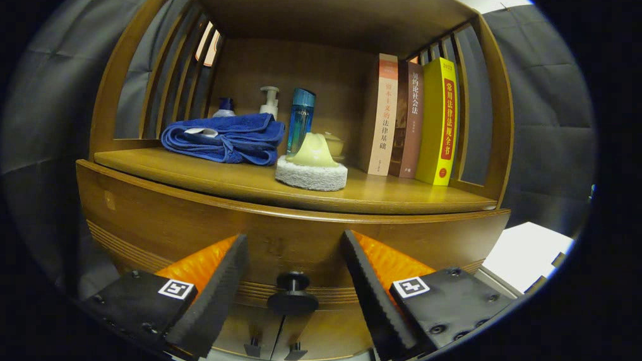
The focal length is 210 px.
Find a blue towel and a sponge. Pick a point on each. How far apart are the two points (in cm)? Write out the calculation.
Blue towel: pixel (247, 139), depth ≈ 30.9 cm
Sponge: pixel (309, 177), depth ≈ 20.7 cm
Gap in the image plane ≈ 10.2 cm
Depth gap = 30.9 - 20.7 = 10.2 cm
Total distance = sqrt(gap in the image plane^2 + depth gap^2) = sqrt(10.2^2 + 10.2^2) = 14.4 cm
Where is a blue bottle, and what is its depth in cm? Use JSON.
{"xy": [303, 101], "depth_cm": 48.5}
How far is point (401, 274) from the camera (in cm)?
8.0
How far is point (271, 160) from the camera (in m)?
0.331
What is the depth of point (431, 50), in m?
0.391
